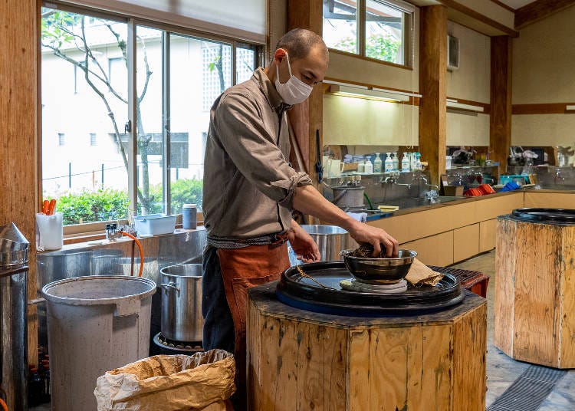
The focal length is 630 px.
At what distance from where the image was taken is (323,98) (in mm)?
5773

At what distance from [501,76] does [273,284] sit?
8.55m

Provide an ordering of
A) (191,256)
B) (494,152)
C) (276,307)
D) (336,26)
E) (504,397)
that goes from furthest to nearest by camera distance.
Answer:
(494,152) > (336,26) > (191,256) > (504,397) > (276,307)

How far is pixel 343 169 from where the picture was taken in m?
6.29

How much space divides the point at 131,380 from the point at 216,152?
0.84 m

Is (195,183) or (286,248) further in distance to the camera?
(195,183)

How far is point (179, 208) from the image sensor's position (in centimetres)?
455

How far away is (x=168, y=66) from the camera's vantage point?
4.34m

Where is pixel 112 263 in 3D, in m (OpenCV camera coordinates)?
(-1.06, 0.35, 3.80)

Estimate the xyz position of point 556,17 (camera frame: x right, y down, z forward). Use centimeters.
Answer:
(406, -284, 952)

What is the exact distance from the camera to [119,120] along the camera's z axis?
4.07 m

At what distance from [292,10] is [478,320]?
153 inches

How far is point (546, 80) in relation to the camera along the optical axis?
9.69 metres

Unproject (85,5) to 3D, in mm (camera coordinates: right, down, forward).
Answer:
(-1173, -1159, 3658)

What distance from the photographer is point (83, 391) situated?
118 inches

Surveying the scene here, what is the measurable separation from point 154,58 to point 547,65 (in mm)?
7381

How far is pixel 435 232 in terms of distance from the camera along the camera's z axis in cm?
675

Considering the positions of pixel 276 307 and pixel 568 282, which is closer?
pixel 276 307

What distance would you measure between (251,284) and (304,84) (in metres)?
0.78

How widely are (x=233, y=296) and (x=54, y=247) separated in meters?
1.57

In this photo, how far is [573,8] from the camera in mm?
9352

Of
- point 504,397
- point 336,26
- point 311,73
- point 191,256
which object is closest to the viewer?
point 311,73

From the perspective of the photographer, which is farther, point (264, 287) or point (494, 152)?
point (494, 152)
